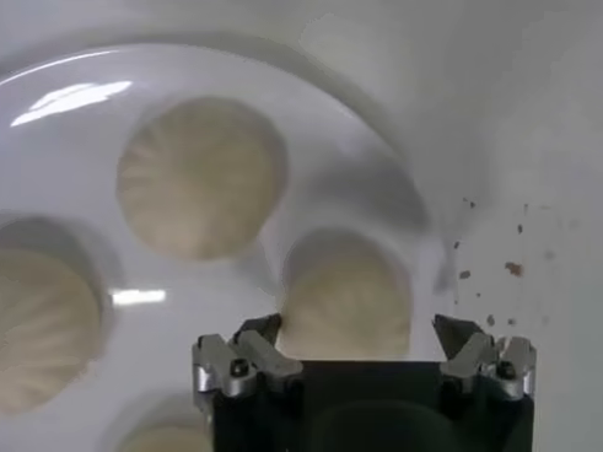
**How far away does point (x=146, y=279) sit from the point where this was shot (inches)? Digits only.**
9.3

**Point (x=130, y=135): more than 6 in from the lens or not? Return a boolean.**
true

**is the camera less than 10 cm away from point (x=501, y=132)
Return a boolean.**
false

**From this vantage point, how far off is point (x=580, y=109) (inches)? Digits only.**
11.2

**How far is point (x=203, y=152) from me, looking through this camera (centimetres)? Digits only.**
21.9

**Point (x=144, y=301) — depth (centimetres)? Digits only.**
23.7

